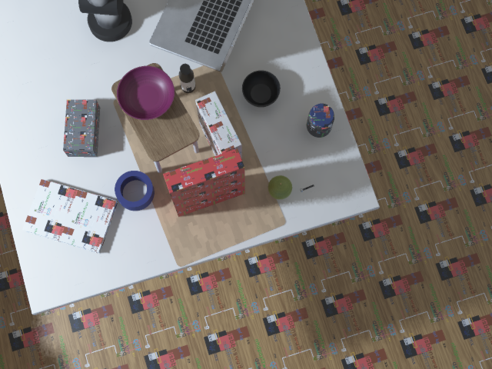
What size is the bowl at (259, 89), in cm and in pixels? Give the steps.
Actual span ≈ 11.0 cm
Endpoints: (247, 101), (274, 75)
Span in pixels = √((274 - 247)² + (101 - 75)²) = 37 px
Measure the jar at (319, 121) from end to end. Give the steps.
Actual span ≈ 10.3 cm
Endpoints: (315, 136), (325, 103)
Span in pixels = √((325 - 315)² + (136 - 103)²) = 34 px
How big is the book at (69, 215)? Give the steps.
Actual span ≈ 23.2 cm
Endpoints: (32, 204), (108, 227)
Span in pixels = √((108 - 32)² + (227 - 204)²) = 79 px
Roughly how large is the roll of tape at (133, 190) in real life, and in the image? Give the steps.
Actual span ≈ 11.2 cm
Endpoints: (114, 190), (154, 190)
Span in pixels = 154 - 114 = 40 px
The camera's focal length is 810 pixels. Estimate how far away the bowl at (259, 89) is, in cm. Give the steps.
Distance from the camera = focal length × actual span / span in pixels = 810 × 11.0 / 37 = 240.8 cm
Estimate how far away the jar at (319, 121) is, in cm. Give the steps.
Distance from the camera = focal length × actual span / span in pixels = 810 × 10.3 / 34 = 245.4 cm
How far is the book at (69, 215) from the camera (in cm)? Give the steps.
Distance from the camera = focal length × actual span / span in pixels = 810 × 23.2 / 79 = 237.9 cm
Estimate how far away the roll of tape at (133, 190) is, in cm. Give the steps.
Distance from the camera = focal length × actual span / span in pixels = 810 × 11.2 / 40 = 226.8 cm
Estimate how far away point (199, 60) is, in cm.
245.4
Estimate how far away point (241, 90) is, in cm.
244.2
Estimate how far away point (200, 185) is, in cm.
210.4
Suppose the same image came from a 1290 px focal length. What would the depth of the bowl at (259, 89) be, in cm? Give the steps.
Distance from the camera = focal length × actual span / span in pixels = 1290 × 11.0 / 37 = 383.5 cm
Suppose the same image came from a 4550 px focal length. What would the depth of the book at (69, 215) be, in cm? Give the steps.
Distance from the camera = focal length × actual span / span in pixels = 4550 × 23.2 / 79 = 1336.2 cm
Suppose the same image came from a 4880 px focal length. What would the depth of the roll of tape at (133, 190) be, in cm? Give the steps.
Distance from the camera = focal length × actual span / span in pixels = 4880 × 11.2 / 40 = 1366.4 cm
